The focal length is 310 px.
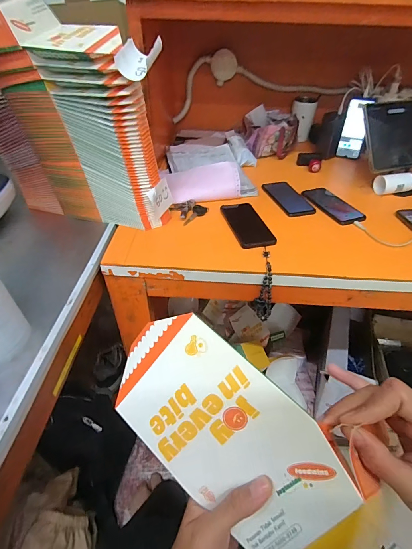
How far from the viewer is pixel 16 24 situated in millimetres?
456

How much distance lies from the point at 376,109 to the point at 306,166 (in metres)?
0.276

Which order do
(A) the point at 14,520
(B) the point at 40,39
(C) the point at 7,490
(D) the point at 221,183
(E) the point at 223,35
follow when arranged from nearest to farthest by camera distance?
1. (C) the point at 7,490
2. (B) the point at 40,39
3. (A) the point at 14,520
4. (D) the point at 221,183
5. (E) the point at 223,35

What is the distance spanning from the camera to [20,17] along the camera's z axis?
1.514ft

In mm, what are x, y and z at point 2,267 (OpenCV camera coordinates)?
(-378, -14, 577)

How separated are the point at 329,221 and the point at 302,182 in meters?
0.194

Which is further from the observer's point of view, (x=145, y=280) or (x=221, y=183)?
(x=221, y=183)

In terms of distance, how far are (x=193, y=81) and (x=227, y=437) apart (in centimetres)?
114.1

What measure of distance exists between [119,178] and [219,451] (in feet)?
1.695

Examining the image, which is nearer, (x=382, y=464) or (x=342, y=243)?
(x=382, y=464)

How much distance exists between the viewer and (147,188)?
622mm

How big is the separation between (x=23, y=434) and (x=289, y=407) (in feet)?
1.175

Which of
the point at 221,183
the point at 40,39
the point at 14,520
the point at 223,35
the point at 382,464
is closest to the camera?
the point at 382,464

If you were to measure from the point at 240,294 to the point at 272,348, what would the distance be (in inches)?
25.37

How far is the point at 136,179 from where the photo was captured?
1.955 ft

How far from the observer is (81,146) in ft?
1.871

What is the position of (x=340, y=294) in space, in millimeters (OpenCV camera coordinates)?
(264, 39, 595)

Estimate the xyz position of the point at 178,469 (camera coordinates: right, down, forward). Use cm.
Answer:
(-2.0, 14.5, 22.6)

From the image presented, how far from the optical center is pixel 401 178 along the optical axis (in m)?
0.805

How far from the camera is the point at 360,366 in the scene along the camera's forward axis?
3.387 ft

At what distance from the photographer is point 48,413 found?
44.3cm

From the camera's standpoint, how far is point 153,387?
0.225 meters

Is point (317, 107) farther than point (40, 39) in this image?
Yes
